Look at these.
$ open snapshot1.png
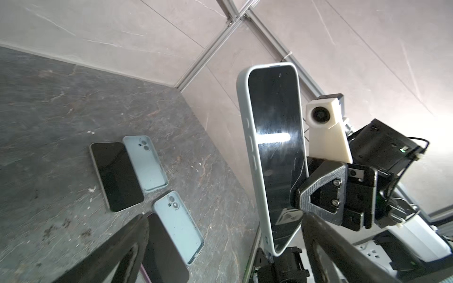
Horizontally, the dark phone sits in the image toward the left.
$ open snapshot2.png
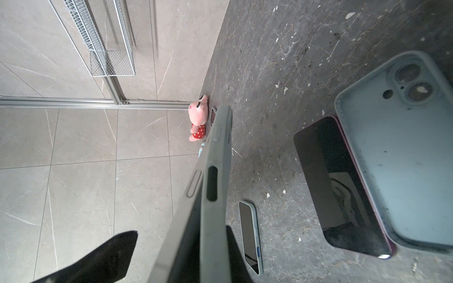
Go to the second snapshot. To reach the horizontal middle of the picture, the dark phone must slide left.
